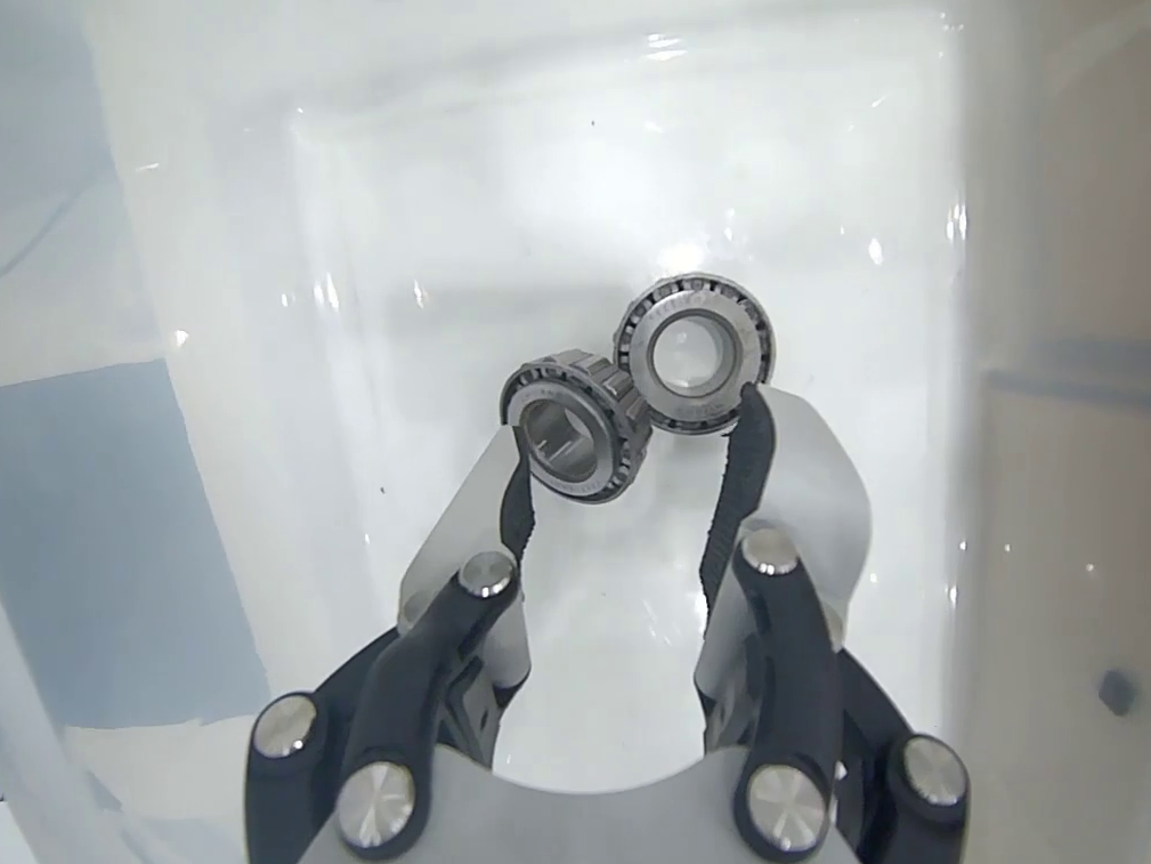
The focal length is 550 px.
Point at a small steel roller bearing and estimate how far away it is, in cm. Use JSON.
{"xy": [581, 413], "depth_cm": 12.4}
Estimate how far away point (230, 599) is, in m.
0.171
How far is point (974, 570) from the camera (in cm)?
14.6
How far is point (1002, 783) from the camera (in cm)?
14.2
